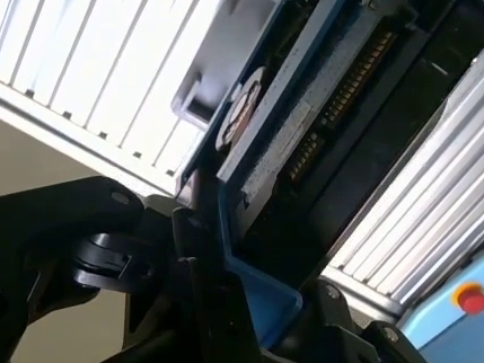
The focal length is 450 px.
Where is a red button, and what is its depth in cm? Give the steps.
Position in the image: (471, 300)
Opposite edges: (461, 308), (483, 293)
Size in pixels = √((483 − 461)² + (308 − 293)²) = 27 px
Physical size ≈ 3.0 cm
Distance = focal length × physical size ÷ size in pixels = 450 × 3.0 ÷ 27 = 50.0 cm
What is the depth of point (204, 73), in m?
0.432
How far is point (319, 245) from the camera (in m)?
0.114
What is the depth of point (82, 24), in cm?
41.5
